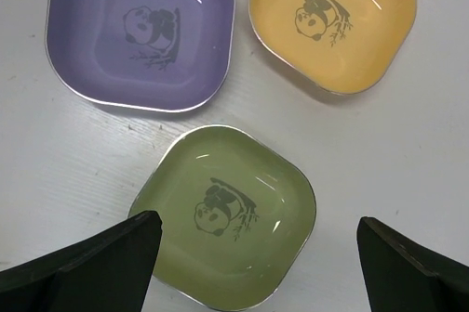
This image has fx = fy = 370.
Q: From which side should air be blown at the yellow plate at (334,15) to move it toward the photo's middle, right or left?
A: right
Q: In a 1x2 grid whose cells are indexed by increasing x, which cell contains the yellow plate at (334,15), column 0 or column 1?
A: column 1
